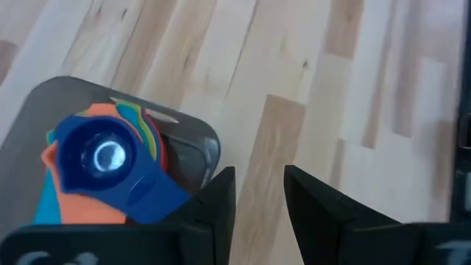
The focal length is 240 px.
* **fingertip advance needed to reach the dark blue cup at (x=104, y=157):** 5.9 cm
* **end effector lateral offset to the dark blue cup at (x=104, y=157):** left by 10.7 cm
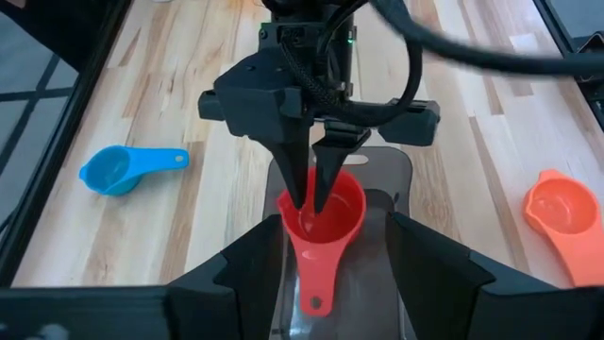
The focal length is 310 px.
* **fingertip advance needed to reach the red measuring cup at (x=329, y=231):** 18.8 cm
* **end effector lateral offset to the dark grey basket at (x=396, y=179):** right by 9.9 cm
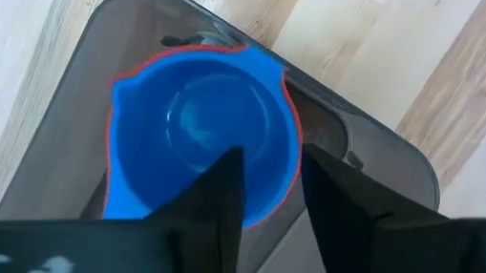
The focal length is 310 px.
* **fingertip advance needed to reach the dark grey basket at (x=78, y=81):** 9.2 cm
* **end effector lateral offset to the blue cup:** left by 4.2 cm
